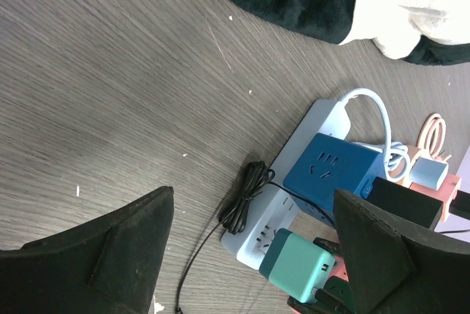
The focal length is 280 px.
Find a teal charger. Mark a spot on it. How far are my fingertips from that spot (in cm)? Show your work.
Where the fingertips would meet: at (252, 192), depth ≈ 14.9 cm
Teal charger: at (296, 266), depth ≈ 20.5 cm
Ahead = object depth − fingertip depth = 20.5 − 14.9 = 5.6 cm
Right of the fingertips ≈ 3.1 cm
Down from the fingertips ≈ 6.0 cm
Total distance = √(ahead² + right² + down²) = √(5.6² + 3.1² + 6.0²) = 8.8 cm
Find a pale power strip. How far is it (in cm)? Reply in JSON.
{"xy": [273, 210], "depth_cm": 24.5}
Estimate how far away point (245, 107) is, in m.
0.228
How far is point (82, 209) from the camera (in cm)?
16.6
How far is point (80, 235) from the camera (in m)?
0.083
